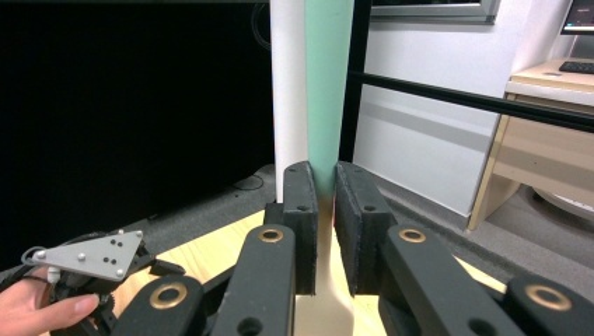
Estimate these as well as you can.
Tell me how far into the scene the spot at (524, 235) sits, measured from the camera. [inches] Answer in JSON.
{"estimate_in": 56.6}
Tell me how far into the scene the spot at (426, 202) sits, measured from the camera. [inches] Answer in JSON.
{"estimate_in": 62.5}
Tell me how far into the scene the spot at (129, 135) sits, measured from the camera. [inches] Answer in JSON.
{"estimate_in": 46.5}
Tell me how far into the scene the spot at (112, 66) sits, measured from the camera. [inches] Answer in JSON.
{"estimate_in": 41.8}
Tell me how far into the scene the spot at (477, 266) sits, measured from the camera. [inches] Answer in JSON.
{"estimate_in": 50.1}
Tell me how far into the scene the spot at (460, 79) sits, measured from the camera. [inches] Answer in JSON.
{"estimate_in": 50.1}
